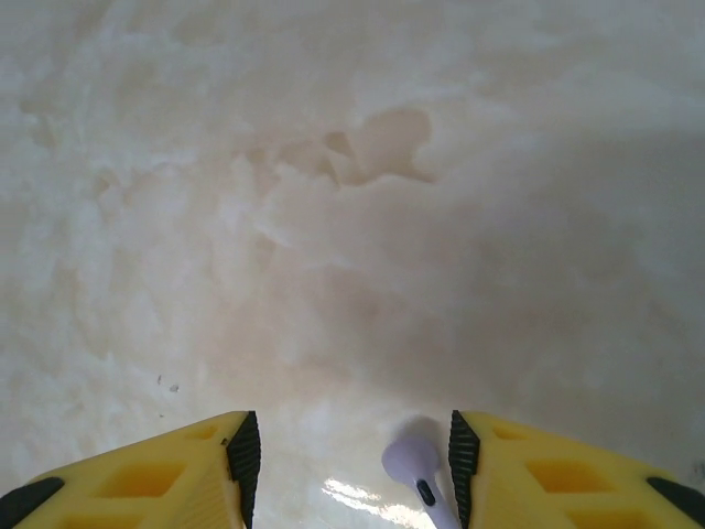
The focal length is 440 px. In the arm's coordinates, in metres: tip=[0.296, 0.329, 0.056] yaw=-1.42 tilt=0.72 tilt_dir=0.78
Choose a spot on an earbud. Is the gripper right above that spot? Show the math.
Earbud: at (410, 460)
Spot straight below the gripper: (424, 397)
Offset right in the image ≈ -0.005 m
Offset up in the image ≈ -0.019 m
Image right, in the arm's axes = (cos(yaw), sin(yaw)) = (cos(-1.42), sin(-1.42)) = (0.150, -0.989)
Image up, in the arm's axes = (-sin(yaw), cos(yaw)) = (0.989, 0.150)
Move = offset right * image right + offset up * image up = -0.005 * (0.150, -0.989) + (-0.019) * (0.989, 0.150) = (-0.020, 0.002) m
Goal = tip + move = (0.296, 0.329) + (-0.020, 0.002) = (0.276, 0.331) m
Distance to move = sqrt((-0.020)^2 + 0.002^2) = 0.02010 m
Lined up (within 0.02 m)? 0.02010 >= 0.02, so no
